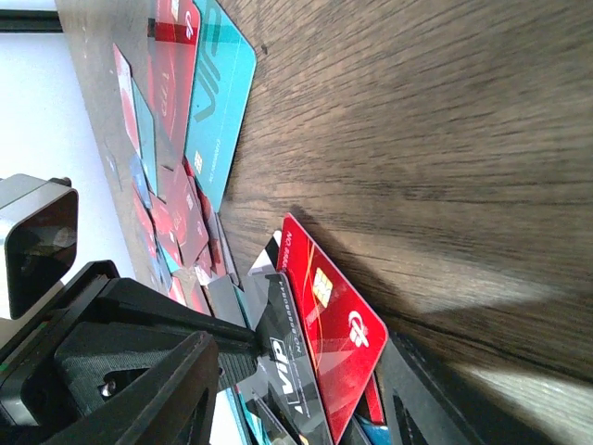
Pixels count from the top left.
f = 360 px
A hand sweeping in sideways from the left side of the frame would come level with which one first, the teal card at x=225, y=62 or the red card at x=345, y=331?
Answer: the teal card
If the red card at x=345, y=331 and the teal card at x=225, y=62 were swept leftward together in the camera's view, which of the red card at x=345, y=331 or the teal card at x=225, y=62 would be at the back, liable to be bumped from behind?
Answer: the red card
